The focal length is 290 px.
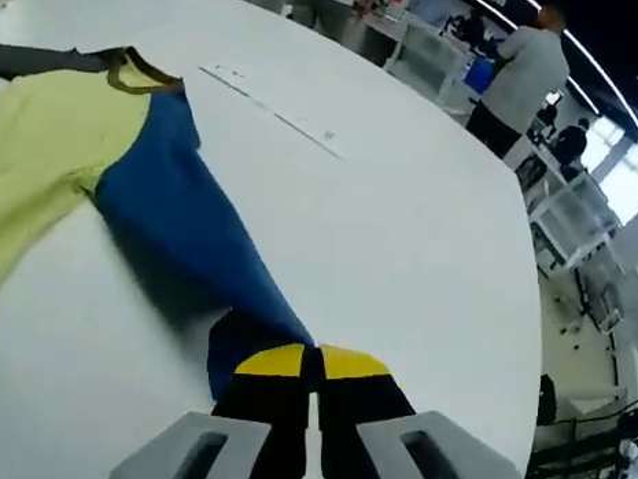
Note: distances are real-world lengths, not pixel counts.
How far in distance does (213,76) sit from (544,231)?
1936mm

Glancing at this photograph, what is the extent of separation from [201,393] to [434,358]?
21.3 centimetres

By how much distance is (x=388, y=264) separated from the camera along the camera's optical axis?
30.5 centimetres

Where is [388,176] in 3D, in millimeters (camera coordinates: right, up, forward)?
(103, 91, 409)

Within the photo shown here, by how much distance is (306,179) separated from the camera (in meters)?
0.33

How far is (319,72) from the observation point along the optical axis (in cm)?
55.7

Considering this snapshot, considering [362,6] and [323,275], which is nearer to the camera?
[323,275]

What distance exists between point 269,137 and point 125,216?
0.695 feet

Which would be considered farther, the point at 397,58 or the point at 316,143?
the point at 397,58

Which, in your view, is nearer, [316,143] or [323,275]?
[323,275]

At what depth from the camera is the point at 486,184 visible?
58.1 cm

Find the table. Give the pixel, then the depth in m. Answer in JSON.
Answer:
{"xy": [428, 246], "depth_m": 0.352}

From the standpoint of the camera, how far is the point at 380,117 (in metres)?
0.53

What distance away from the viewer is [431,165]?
1.637ft

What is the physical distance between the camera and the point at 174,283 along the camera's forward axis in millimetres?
201

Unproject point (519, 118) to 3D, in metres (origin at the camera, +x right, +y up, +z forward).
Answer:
(1.187, 0.683, 1.298)

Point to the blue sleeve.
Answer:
[188, 218]

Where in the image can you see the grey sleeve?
(30, 61)

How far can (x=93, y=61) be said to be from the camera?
285 mm

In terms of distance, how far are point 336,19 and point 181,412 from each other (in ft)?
6.96
